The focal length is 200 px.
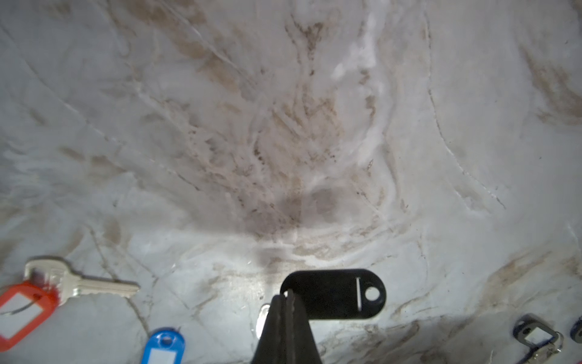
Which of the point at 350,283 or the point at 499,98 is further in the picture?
the point at 499,98

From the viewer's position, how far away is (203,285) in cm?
12.1

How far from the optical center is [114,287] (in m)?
0.114

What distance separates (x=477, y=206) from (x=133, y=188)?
0.211 meters

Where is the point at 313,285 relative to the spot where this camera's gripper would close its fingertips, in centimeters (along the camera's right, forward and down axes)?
(1.2, 0.2, -0.8)

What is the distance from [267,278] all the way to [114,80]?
0.404 ft

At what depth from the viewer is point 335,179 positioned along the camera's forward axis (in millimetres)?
120

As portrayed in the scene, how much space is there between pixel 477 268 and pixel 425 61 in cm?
14.2

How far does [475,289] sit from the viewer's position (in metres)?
0.155

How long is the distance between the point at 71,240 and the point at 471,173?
235 millimetres

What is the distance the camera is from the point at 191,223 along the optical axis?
0.113 metres

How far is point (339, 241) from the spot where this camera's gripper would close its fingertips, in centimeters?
5.0

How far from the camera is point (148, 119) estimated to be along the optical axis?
99mm

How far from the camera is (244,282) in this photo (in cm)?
12.5

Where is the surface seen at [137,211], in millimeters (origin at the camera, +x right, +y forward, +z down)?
(-79, 107, 11)

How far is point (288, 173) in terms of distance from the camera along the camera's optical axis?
0.376ft

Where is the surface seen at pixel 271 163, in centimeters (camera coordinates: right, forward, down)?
(-0.9, 11.2, -1.3)

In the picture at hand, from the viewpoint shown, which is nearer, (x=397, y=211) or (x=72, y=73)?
(x=72, y=73)

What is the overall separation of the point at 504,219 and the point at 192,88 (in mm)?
215

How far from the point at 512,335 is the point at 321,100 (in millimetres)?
243

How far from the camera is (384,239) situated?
5.24 inches

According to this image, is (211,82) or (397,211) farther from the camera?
(397,211)

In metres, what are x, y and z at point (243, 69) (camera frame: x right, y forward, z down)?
(-0.022, 0.100, -0.055)

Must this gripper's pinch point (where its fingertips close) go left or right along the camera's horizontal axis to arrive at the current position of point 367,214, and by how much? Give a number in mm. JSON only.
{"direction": "right", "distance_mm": 50}

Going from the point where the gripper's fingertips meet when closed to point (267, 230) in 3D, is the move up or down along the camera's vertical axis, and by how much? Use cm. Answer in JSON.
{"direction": "up", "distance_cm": 2.8}
